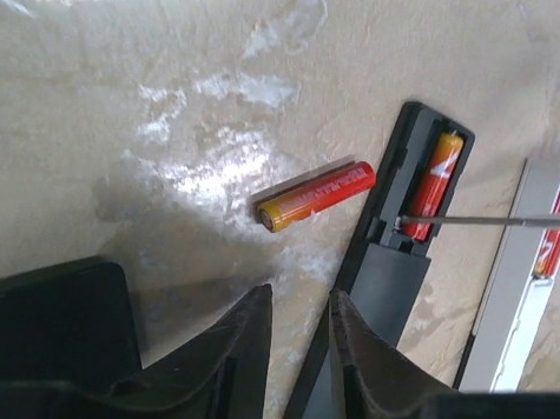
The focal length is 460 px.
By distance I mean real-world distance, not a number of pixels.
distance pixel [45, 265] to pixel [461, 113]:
16.2cm.
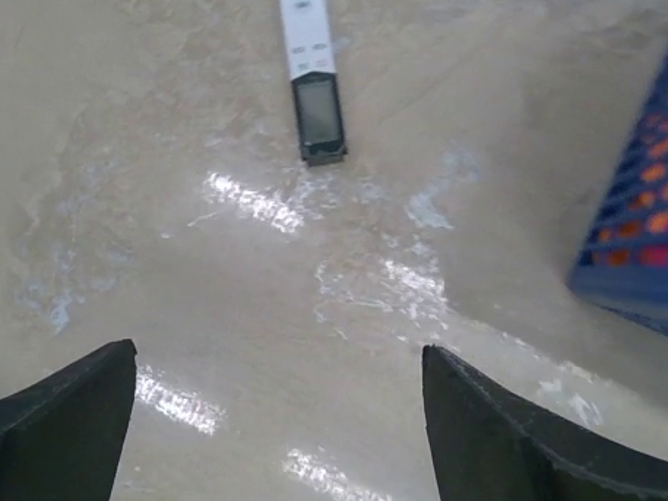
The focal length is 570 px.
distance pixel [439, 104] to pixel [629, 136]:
12.2cm.
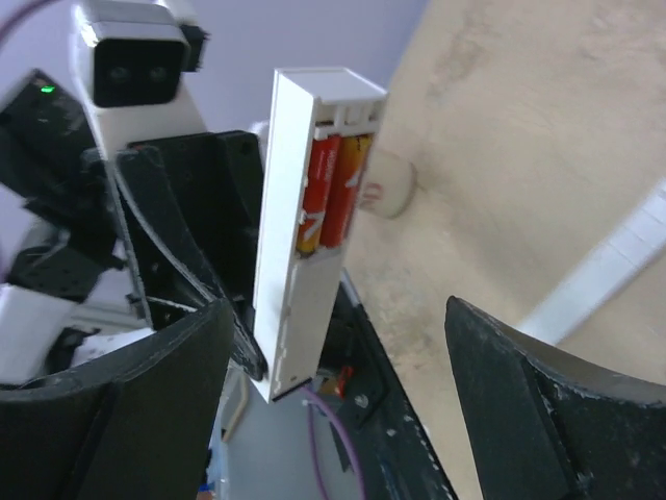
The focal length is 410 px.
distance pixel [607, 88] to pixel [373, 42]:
38.3cm.
